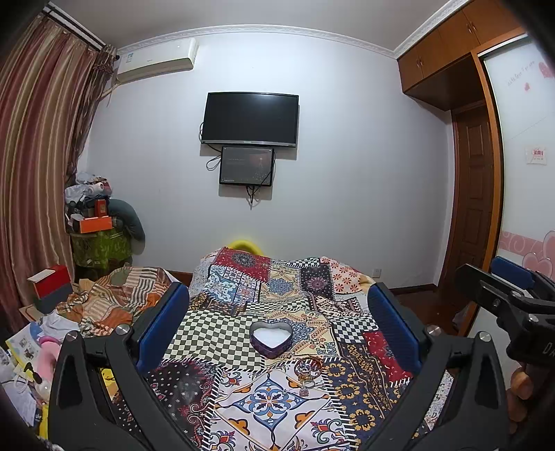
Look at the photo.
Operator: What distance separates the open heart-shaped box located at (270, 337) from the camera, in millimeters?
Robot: 445
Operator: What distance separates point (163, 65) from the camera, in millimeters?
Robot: 1313
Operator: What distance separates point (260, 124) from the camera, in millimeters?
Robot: 1497
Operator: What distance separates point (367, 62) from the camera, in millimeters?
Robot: 1510
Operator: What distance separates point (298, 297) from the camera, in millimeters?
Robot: 713
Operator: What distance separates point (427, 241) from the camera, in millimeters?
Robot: 1832
